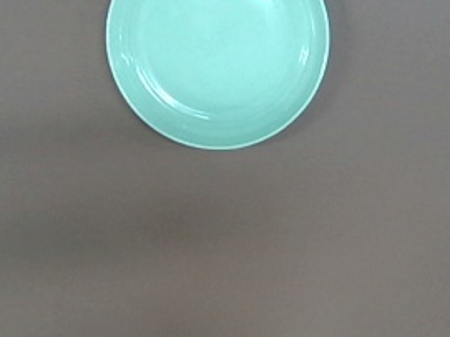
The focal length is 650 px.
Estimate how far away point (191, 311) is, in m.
0.65
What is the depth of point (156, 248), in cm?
63.8
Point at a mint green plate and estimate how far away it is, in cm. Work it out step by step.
Location: (218, 35)
Endpoints: (107, 36), (327, 36)
Size in pixels = 327 − 107 = 220 px
Real size ≈ 19.7 cm
Distance = focal length × real size ÷ size in pixels = 650 × 19.7 ÷ 220 = 58.2 cm
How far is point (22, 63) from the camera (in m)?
0.60
